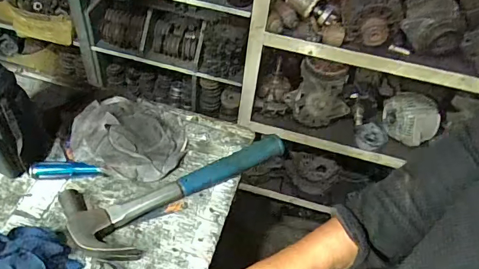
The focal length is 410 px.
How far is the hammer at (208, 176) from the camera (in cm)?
57.6
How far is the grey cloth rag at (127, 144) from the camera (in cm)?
63.6
